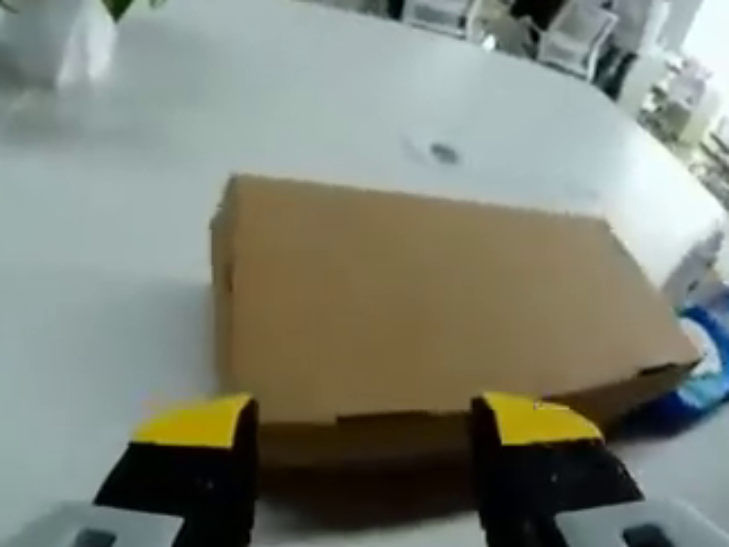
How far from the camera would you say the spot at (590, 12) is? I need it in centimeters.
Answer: 252.7 centimeters
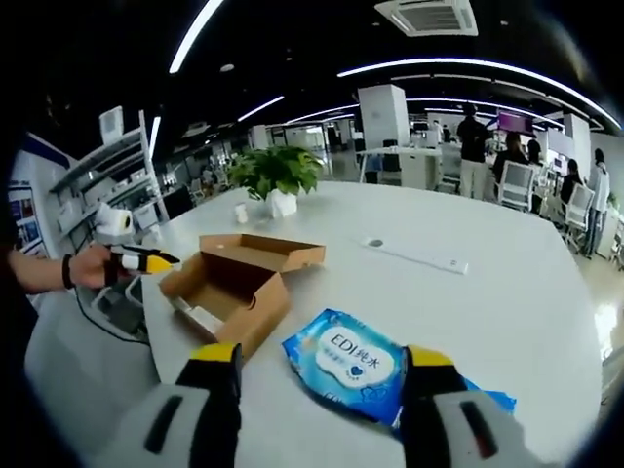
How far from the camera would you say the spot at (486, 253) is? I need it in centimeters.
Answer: 40.9 centimeters
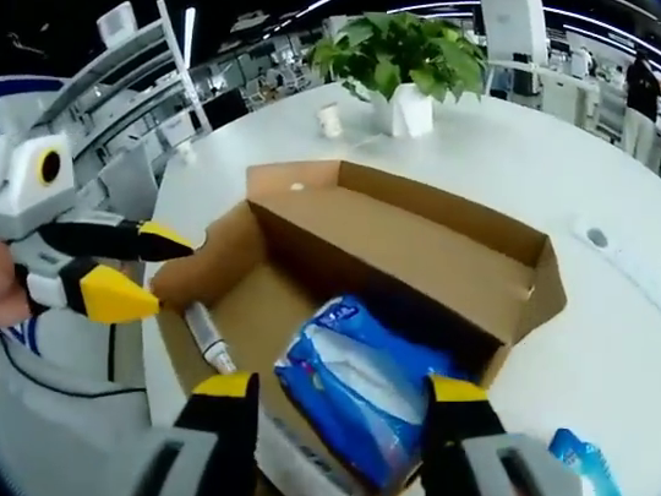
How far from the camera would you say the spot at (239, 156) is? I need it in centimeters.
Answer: 72.2 centimeters
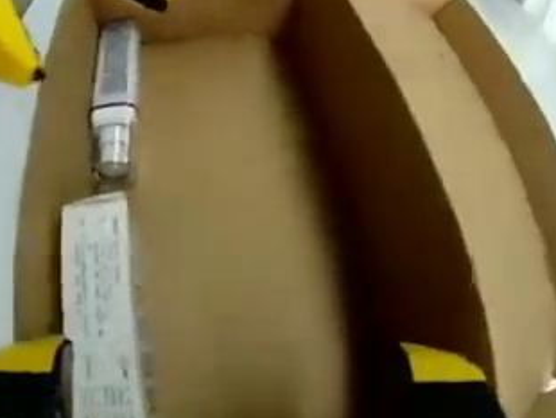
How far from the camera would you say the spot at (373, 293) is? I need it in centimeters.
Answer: 19.7 centimeters
